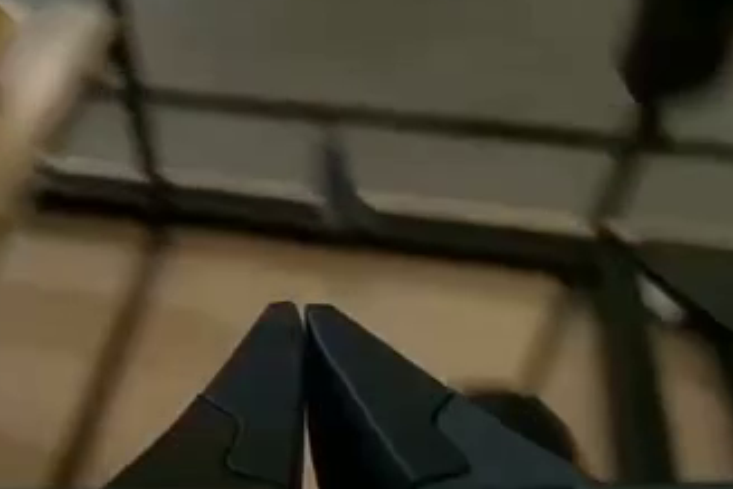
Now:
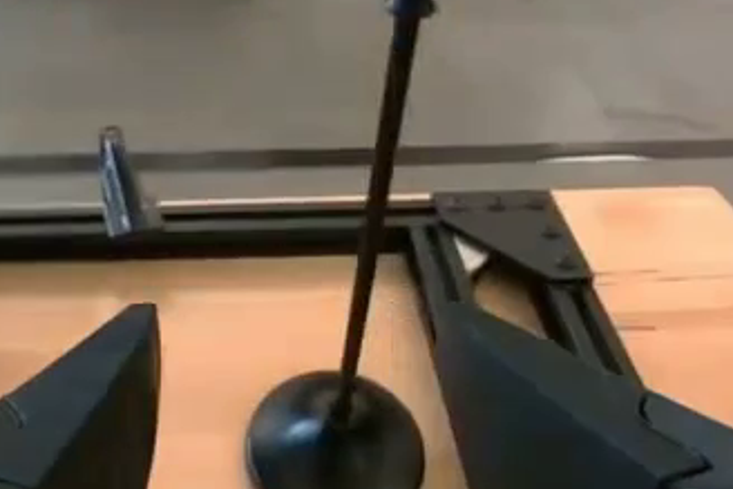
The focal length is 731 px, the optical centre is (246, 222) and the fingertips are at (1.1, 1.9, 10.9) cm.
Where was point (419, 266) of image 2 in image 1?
[607, 302]
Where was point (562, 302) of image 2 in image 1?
out of view
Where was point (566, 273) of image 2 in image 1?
out of view
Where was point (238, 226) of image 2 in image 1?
[441, 237]
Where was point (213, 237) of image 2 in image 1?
[416, 241]
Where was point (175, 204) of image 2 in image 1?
[384, 206]
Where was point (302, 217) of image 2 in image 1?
[503, 236]
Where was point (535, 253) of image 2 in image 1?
[727, 308]
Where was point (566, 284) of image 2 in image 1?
out of view
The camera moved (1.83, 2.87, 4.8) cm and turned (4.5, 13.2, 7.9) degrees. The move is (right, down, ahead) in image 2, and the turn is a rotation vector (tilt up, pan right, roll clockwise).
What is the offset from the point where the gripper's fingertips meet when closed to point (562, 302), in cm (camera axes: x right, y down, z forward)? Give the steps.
In image 1: out of view, so can't triangulate
Depth by eye ~ 32.6 cm
Right of the camera = (x - centre x) * depth / focal length = (562 - 246) * 32.6 / 731 = 14.1 cm
Down from the camera = (y - centre y) * depth / focal length = (302 - 222) * 32.6 / 731 = 3.6 cm
From the fingertips = (right, down, depth) - fingertips = (14.1, 3.6, 32.6) - (1.1, 1.9, 10.9) = (13.0, 1.7, 21.7) cm
Would closing now pinch that exact spot? no
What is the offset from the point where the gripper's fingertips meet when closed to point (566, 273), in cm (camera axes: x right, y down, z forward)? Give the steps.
In image 1: out of view, so can't triangulate
Depth by eye ~ 33.4 cm
Right of the camera = (x - centre x) * depth / focal length = (566 - 246) * 33.4 / 731 = 14.6 cm
Down from the camera = (y - centre y) * depth / focal length = (273 - 222) * 33.4 / 731 = 2.3 cm
From the fingertips = (right, down, depth) - fingertips = (14.6, 2.3, 33.4) - (1.1, 1.9, 10.9) = (13.5, 0.4, 22.5) cm
Would closing now pinch that exact spot? no
